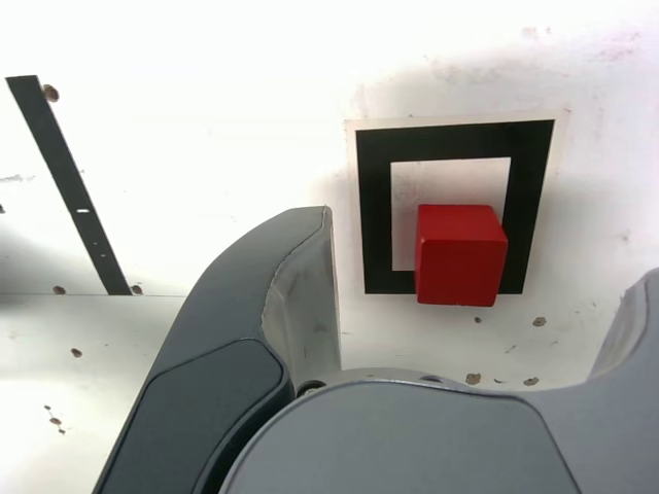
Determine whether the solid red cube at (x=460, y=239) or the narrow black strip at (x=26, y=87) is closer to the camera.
solid red cube
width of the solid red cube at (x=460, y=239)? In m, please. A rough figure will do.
0.04
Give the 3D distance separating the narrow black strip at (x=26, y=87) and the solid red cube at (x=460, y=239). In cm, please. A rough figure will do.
25
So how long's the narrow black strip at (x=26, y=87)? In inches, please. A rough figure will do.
6
